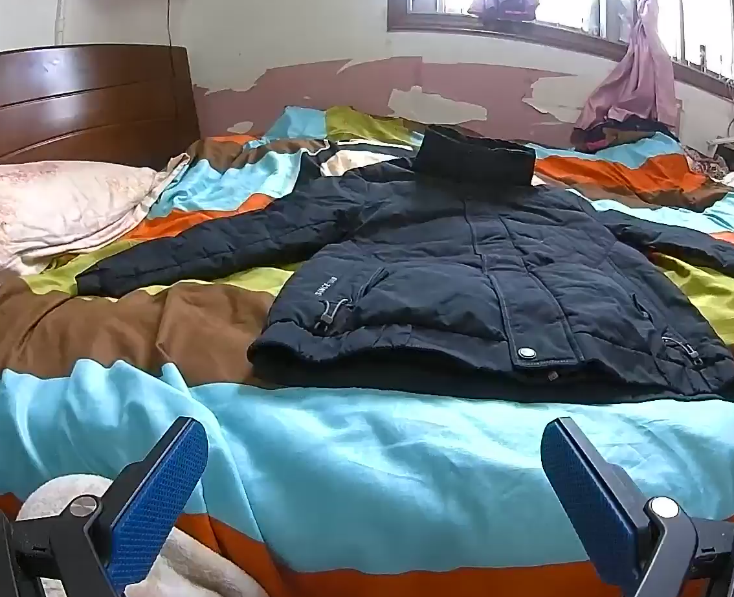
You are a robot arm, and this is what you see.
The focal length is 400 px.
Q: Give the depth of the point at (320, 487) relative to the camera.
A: Approximately 223 millimeters
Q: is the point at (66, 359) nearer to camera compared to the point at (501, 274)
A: Yes
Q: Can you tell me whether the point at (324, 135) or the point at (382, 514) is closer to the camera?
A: The point at (382, 514)
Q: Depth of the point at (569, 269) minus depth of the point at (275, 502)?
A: Approximately 218 millimeters
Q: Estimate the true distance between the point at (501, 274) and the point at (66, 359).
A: Approximately 493 millimeters
